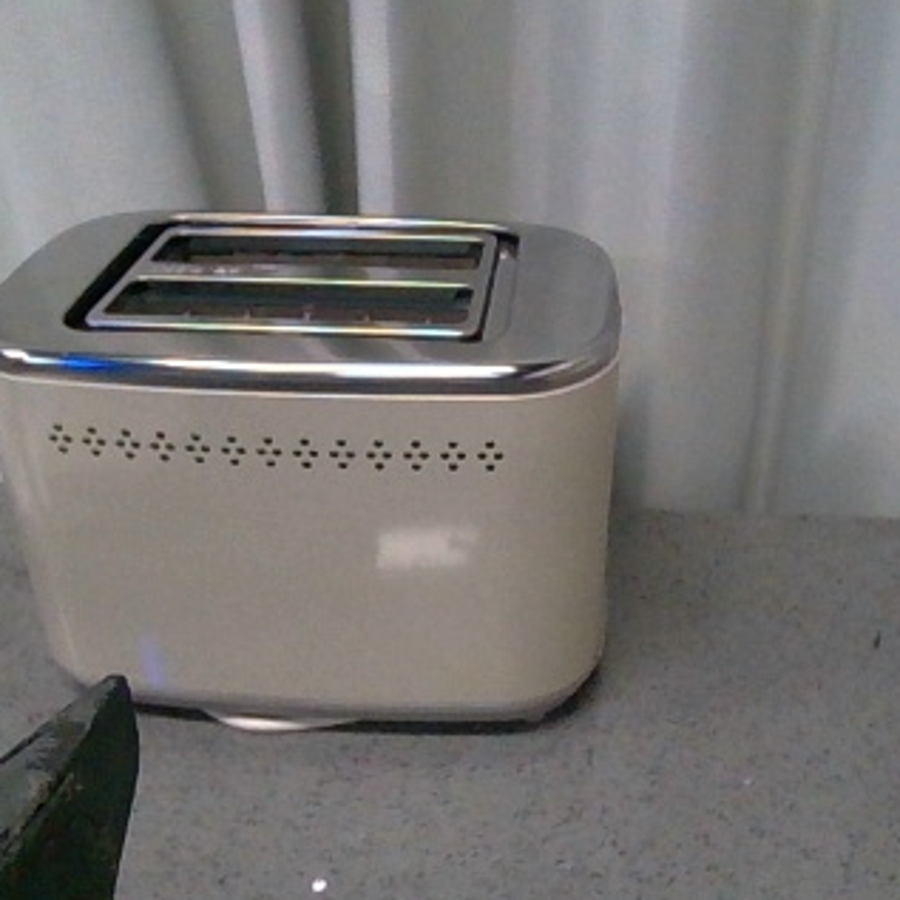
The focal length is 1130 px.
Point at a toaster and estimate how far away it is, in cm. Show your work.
Pixel: (302, 498)
Edge pixels: (3, 465), (611, 479)
Apparent size = sqrt((611 - 3)^2 + (479 - 465)^2) = 608 px
True size ≈ 23.6 cm
Depth = focal length * true size / apparent size = 1130 * 23.6 / 608 = 43.9 cm
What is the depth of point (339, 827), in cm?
44.7
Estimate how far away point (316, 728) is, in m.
0.494
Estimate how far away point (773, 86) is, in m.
0.556
